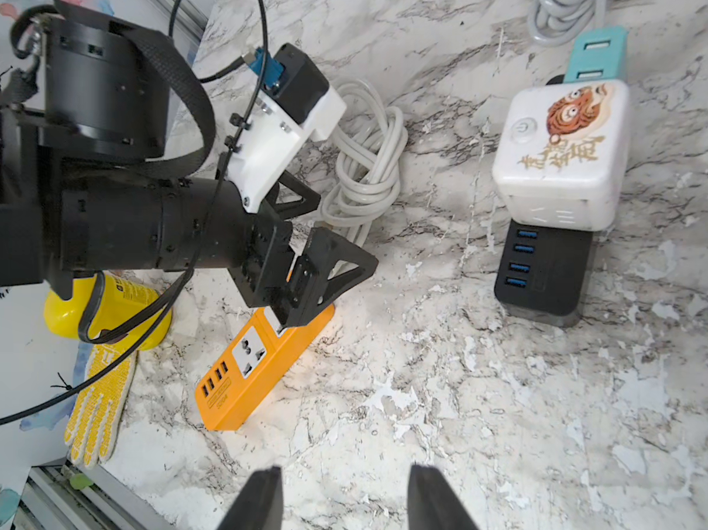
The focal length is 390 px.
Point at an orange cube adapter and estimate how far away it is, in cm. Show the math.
Location: (262, 352)
Edges: (235, 338), (282, 377)
Size in pixels = √((282 − 235)² + (377 − 338)²) = 61 px
Actual size ≈ 5.6 cm
Depth = focal length × actual size ÷ size in pixels = 390 × 5.6 ÷ 61 = 35.8 cm
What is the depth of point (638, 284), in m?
0.245
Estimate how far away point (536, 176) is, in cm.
20.6
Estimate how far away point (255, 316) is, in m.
0.372
